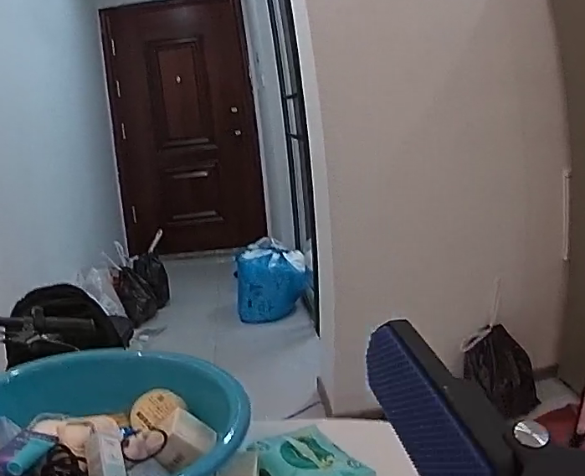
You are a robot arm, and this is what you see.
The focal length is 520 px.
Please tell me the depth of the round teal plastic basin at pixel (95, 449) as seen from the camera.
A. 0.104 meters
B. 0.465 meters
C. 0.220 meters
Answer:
B. 0.465 meters
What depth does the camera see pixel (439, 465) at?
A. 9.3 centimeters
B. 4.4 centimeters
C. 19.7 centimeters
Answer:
A. 9.3 centimeters
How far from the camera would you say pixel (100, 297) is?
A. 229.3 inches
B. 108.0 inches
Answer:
B. 108.0 inches
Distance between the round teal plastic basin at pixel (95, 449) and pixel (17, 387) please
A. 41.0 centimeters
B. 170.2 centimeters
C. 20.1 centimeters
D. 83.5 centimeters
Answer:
C. 20.1 centimeters
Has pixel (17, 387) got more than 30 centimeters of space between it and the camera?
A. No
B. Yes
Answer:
B. Yes
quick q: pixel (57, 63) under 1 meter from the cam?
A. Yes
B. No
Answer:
B. No
